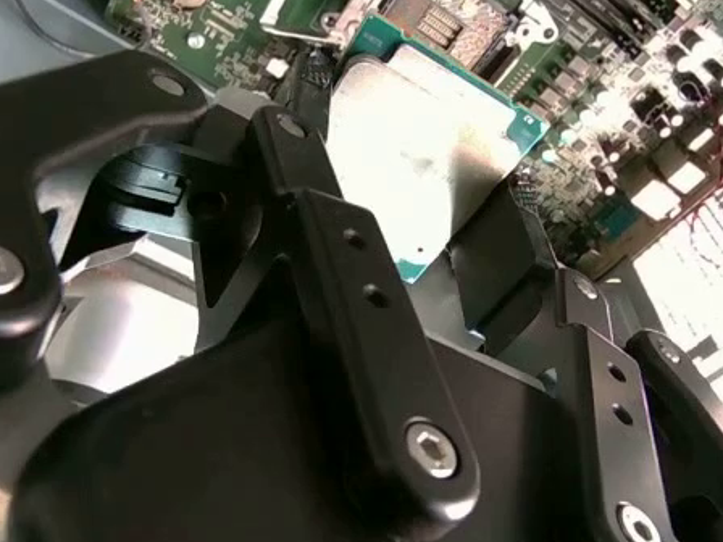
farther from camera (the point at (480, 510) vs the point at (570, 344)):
The point at (570, 344)
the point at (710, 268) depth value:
31.9 cm
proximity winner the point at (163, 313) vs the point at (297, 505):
The point at (297, 505)
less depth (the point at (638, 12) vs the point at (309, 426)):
The point at (309, 426)
